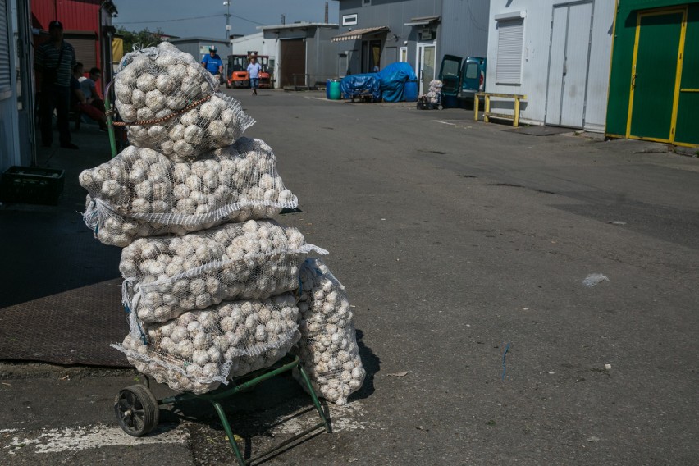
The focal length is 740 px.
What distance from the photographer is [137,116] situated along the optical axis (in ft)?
11.4

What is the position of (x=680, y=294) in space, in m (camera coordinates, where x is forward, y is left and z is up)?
(6.21, -2.77, -0.52)

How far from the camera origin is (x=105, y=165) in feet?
10.8

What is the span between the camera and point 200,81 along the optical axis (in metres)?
3.54

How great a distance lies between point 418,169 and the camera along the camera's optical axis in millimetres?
13203

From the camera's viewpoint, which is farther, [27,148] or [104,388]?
[27,148]

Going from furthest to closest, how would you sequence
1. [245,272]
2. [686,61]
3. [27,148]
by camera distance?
[686,61] → [27,148] → [245,272]

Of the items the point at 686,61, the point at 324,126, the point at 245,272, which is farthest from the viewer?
the point at 324,126

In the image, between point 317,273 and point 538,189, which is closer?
point 317,273

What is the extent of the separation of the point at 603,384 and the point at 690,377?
0.58m

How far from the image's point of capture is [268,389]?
4.36 meters

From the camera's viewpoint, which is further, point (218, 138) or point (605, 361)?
point (605, 361)

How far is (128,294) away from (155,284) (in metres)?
0.25

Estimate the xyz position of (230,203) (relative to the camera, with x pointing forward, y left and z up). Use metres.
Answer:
(3.67, 0.59, 0.15)

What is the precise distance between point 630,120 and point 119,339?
1548cm

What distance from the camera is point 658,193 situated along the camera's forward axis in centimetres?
1128

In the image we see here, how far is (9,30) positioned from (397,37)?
102 feet

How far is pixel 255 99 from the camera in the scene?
34594mm

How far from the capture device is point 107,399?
13.5 feet

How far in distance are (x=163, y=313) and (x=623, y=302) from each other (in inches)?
159

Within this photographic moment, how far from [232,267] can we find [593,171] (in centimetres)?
1149

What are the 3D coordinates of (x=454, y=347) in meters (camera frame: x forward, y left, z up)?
(4.98, -0.71, -0.77)

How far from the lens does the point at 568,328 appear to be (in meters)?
5.38
